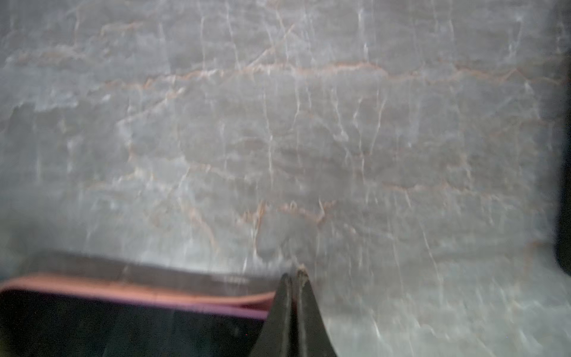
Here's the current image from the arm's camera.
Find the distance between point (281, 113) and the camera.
88 millimeters
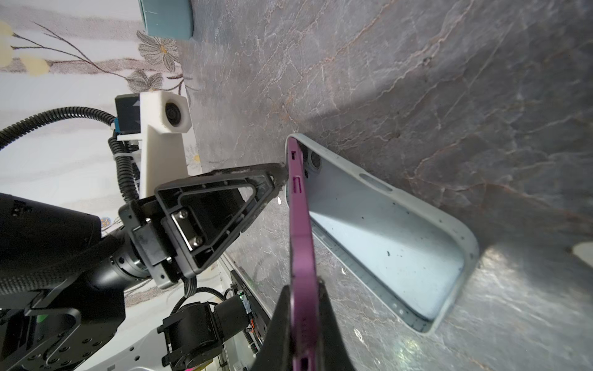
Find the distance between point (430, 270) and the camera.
112 millimeters
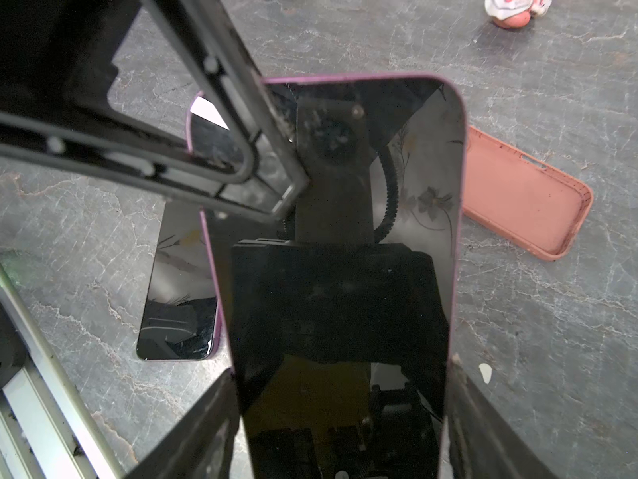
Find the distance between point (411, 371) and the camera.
89 millimeters
